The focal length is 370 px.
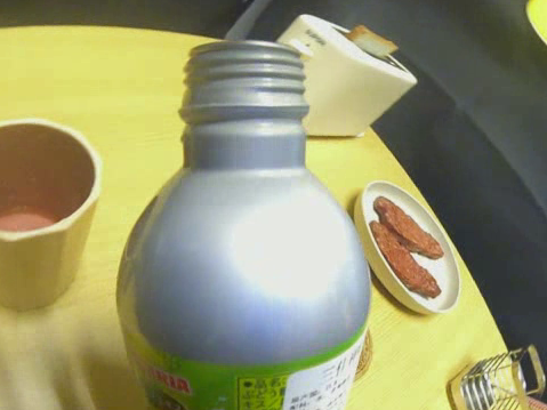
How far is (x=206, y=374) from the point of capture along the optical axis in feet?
0.22

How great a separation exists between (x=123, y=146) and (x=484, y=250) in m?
0.64

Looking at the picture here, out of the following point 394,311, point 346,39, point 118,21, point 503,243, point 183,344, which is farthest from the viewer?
point 118,21

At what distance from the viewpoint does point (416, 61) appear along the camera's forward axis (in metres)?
0.71

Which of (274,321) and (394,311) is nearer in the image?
(274,321)

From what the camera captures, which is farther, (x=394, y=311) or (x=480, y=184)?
(x=480, y=184)

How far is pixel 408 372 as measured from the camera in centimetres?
33.9

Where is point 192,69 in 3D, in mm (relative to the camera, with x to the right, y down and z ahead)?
(-18, -37, 81)

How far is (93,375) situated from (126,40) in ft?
1.95

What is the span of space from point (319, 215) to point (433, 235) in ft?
1.65

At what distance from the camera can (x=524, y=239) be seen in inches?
22.86

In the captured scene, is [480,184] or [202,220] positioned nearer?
[202,220]

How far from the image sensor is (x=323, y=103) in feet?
1.57

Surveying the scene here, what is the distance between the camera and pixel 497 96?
1.975ft

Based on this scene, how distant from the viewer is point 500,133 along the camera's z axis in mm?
606

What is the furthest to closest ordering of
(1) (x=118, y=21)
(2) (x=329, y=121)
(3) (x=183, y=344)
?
(1) (x=118, y=21), (2) (x=329, y=121), (3) (x=183, y=344)

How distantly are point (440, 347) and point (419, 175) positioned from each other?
1.454ft

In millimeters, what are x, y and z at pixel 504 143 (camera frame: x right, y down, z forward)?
(429, -159, 603)

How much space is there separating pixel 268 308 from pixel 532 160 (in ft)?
2.30

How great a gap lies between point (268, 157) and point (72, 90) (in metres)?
0.43

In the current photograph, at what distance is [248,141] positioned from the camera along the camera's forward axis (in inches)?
3.04

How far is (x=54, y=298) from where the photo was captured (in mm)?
213

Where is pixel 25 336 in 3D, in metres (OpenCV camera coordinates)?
(-0.163, 0.090, 0.191)
